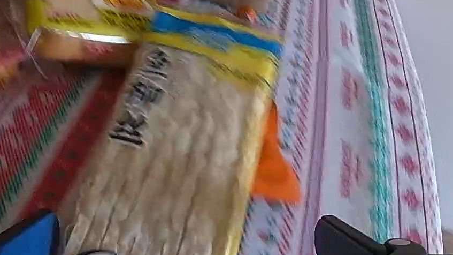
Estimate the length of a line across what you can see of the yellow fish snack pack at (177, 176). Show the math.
Real span ≈ 6.3 cm
Edges: (92, 156), (249, 193)
Apparent span = √((249 − 92)² + (193 − 156)²) = 161 px
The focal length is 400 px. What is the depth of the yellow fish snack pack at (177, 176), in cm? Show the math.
Distance = focal length × real span / apparent span = 400 × 6.3 / 161 = 15.7 cm
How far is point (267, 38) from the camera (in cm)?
20.0
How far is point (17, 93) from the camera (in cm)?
18.8
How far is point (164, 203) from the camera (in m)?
0.146
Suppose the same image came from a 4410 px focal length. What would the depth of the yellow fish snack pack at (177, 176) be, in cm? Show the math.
Distance = focal length × real span / apparent span = 4410 × 6.3 / 161 = 172.6 cm
